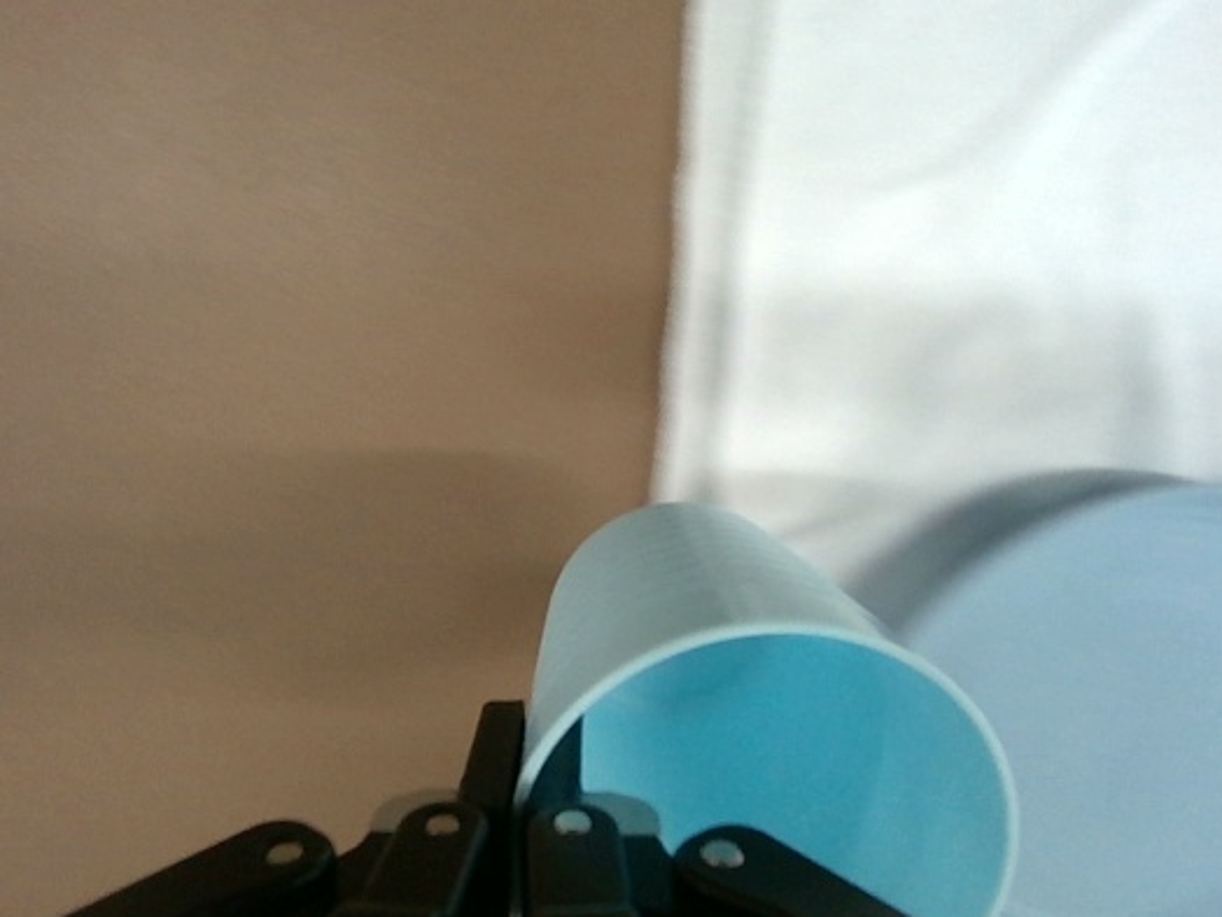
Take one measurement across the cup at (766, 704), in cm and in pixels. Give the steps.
Physical size ≈ 7.6 cm
Endpoints: (544, 635), (1010, 780)
Size in pixels = √((1010 - 544)² + (780 - 635)²) = 488 px
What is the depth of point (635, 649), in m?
0.127
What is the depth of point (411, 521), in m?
0.266
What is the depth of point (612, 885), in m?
0.102
